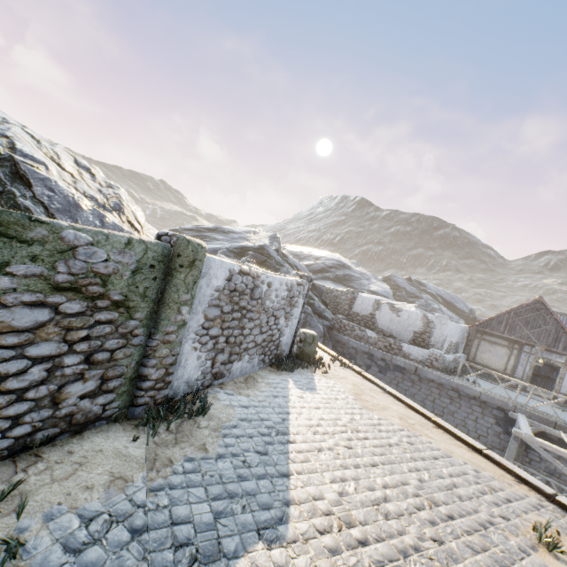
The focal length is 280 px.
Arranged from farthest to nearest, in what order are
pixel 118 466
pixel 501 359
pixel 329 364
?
pixel 501 359 > pixel 329 364 > pixel 118 466

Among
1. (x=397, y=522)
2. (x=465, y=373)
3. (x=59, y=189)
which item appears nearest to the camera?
(x=397, y=522)

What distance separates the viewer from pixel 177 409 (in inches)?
208

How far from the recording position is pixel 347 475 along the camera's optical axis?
16.3 ft

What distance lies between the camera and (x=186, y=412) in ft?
17.0

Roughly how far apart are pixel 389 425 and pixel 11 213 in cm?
844

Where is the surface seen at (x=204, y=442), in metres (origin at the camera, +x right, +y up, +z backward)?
(-1.33, -2.66, -4.75)

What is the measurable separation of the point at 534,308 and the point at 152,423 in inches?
892

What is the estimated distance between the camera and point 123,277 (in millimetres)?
4109

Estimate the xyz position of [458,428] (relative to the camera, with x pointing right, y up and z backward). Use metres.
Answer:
(9.11, -7.54, -14.76)

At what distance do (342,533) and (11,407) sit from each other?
4.42 meters

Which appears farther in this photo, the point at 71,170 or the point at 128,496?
the point at 71,170

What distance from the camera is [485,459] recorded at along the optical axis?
23.2 ft

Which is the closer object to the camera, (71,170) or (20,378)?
(20,378)

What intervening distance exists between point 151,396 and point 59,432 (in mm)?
1309

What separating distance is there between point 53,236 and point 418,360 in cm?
1784

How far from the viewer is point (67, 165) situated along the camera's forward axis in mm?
11336

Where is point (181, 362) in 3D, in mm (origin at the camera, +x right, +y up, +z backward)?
(-2030, -1573, -5625)

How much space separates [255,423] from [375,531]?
8.73 feet

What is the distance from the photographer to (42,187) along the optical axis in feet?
17.4

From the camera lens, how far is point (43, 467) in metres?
3.49

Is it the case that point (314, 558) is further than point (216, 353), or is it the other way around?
point (216, 353)

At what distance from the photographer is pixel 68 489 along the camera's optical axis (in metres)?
3.30
